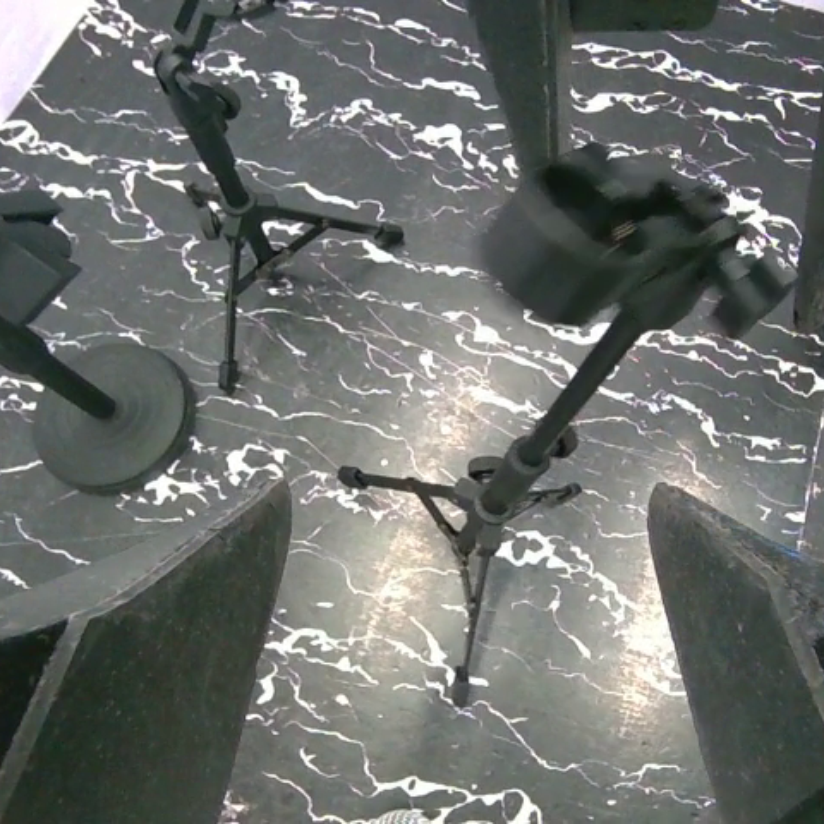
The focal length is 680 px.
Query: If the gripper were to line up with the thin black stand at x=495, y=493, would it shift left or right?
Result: right
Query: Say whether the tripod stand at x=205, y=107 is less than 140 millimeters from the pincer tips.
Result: nope
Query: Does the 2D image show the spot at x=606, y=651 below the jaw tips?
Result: yep
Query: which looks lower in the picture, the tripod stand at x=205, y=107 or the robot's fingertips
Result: the robot's fingertips
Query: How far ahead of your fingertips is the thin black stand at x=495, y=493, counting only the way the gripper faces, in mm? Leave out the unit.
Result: 97
